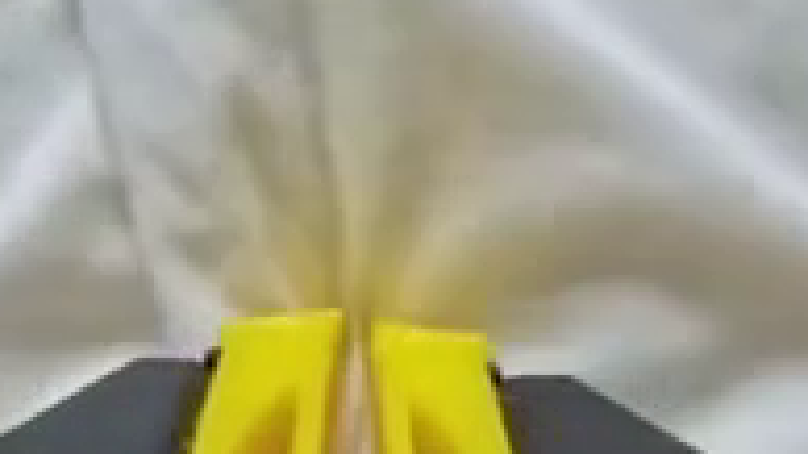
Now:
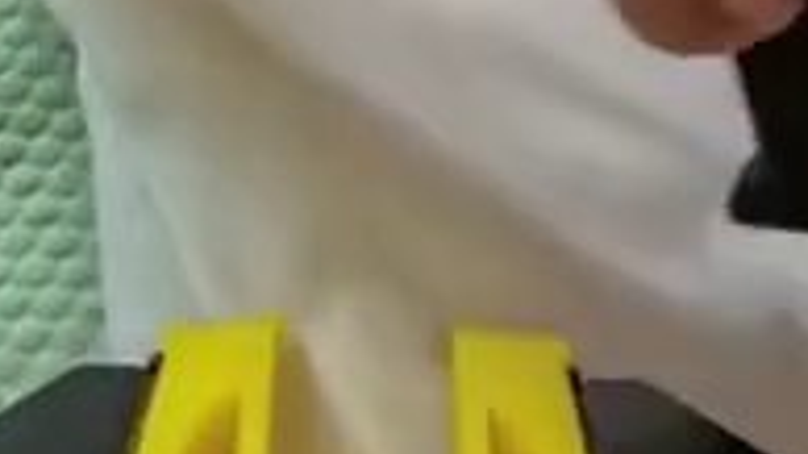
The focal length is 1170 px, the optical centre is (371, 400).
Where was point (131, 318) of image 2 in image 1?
out of view
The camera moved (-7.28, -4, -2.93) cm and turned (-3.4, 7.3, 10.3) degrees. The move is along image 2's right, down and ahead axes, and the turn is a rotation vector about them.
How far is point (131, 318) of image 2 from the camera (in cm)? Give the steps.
In image 1: out of view, so can't triangulate
Estimated depth ≈ 21.8 cm
